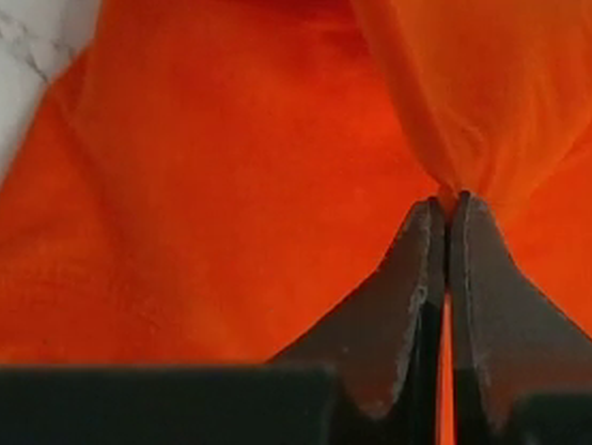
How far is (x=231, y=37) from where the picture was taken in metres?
0.245

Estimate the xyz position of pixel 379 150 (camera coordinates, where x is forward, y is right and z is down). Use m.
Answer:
(0.277, 0.028, -0.024)

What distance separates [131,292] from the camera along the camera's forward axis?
0.260 meters

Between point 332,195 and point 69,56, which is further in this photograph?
point 332,195

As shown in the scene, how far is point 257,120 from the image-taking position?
0.259 m

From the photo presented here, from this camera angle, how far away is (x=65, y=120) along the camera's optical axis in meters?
0.242

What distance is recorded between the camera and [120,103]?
9.47 inches

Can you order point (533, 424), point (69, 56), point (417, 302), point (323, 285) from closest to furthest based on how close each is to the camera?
point (533, 424) → point (417, 302) → point (69, 56) → point (323, 285)

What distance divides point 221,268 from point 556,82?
0.383 ft

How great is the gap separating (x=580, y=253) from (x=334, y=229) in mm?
114

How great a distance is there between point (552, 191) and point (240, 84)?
0.136 meters

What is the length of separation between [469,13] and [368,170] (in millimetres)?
67

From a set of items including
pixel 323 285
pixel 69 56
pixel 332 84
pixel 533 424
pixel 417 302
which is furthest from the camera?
pixel 323 285

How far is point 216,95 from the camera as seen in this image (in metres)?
0.251

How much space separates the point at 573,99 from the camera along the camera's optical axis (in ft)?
0.774

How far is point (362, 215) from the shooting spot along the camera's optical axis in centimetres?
28.4

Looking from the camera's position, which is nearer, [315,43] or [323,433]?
[323,433]

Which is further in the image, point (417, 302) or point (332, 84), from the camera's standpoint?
point (332, 84)

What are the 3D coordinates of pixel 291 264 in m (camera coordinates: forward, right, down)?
(0.281, -0.001, 0.013)

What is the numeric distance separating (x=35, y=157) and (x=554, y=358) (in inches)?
7.55

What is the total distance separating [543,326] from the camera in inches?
3.48

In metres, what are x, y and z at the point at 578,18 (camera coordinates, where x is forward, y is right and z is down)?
(0.247, 0.087, -0.063)

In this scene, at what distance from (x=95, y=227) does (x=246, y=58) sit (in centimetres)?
6.4
